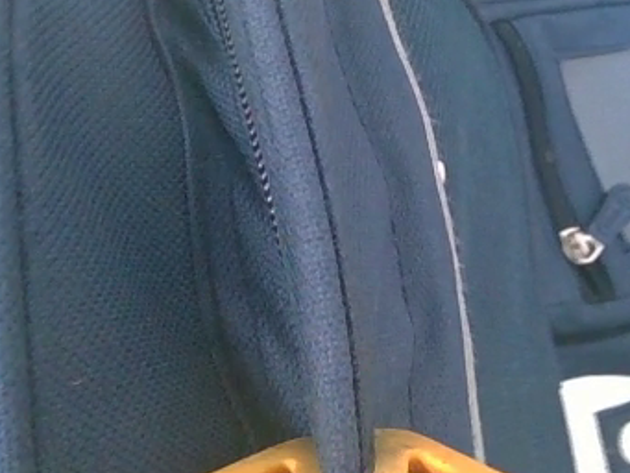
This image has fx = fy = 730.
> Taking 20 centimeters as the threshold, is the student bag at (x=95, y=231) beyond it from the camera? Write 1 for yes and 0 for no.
0
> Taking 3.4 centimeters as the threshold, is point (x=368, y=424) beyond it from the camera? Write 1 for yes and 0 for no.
1
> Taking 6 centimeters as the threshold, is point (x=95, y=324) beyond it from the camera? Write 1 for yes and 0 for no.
1
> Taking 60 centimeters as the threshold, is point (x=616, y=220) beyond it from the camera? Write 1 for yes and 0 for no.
0
